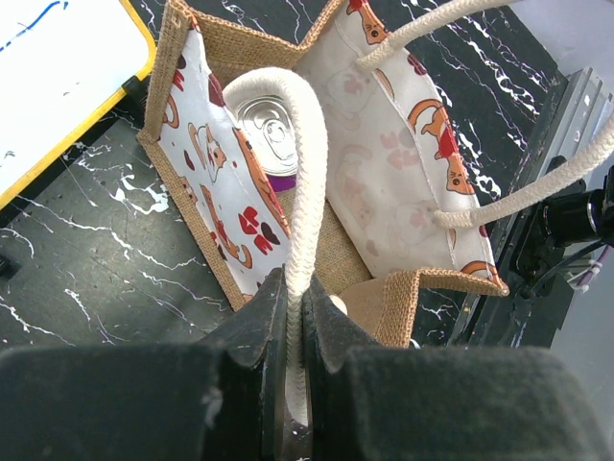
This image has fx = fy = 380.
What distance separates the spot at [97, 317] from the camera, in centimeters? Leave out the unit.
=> 26.9
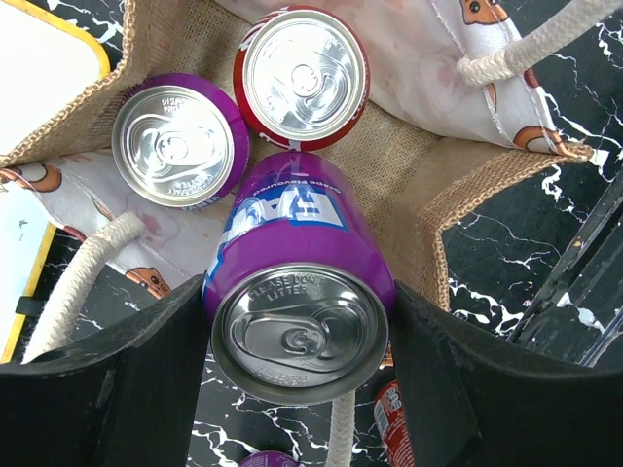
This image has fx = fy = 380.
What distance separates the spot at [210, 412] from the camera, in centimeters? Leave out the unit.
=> 34.9
